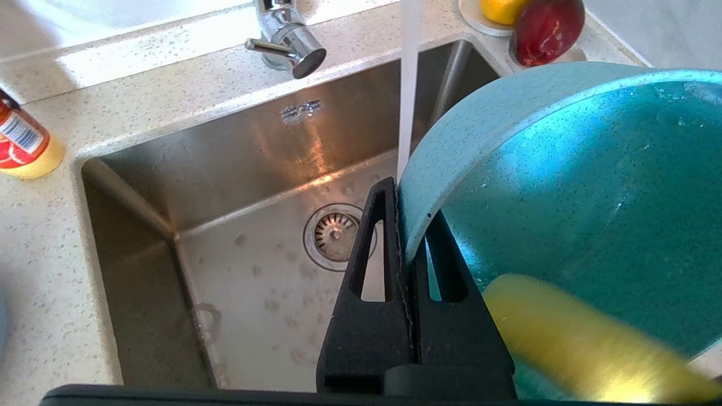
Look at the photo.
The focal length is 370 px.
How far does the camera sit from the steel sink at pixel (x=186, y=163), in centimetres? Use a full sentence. Relative to the camera, the steel sink at pixel (x=186, y=163) sits at a depth of 45.1 centimetres.
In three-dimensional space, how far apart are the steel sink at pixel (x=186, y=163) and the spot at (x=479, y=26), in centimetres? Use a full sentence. Between the steel sink at pixel (x=186, y=163) and the spot at (x=479, y=26), the distance is 45.0 centimetres.
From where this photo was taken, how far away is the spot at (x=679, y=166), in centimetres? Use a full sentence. The range from the camera to the spot at (x=679, y=166) is 13.1 centimetres.
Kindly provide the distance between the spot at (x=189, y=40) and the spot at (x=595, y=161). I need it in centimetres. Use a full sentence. Going straight from the spot at (x=189, y=40) to the spot at (x=595, y=161) covers 46.3 centimetres.
